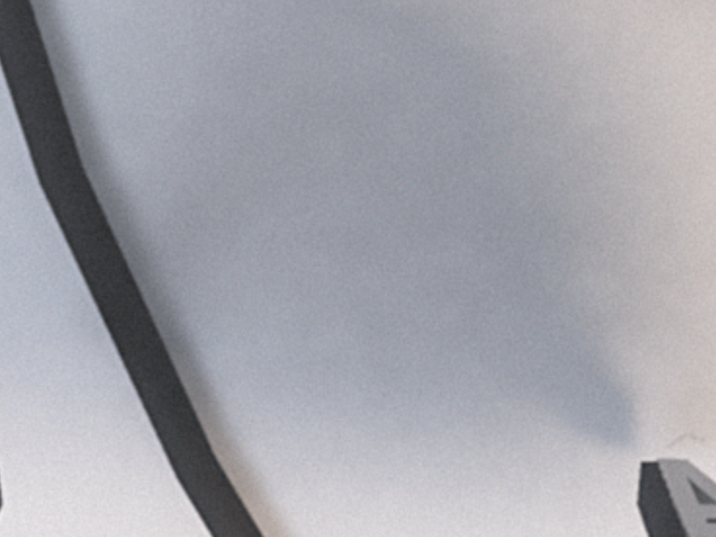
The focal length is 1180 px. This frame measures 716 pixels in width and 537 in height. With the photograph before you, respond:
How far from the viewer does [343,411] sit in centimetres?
14.2

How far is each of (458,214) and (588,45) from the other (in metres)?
0.02

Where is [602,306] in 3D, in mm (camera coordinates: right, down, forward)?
(27, 4, 131)

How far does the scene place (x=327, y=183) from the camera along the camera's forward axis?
0.440 ft

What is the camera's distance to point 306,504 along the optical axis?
147 millimetres

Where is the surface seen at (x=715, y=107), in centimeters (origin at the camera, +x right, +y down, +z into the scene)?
(3.7, -1.7, 12.2)

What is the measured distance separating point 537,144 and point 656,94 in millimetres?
14

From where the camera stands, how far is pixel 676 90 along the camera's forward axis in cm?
12.3

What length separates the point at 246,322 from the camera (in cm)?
14.1

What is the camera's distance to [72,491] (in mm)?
153

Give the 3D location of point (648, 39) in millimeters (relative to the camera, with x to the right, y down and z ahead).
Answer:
(30, -24, 122)

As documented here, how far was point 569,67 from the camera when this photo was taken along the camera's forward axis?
0.408 feet

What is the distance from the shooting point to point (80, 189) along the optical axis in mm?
136

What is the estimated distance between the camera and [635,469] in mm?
136
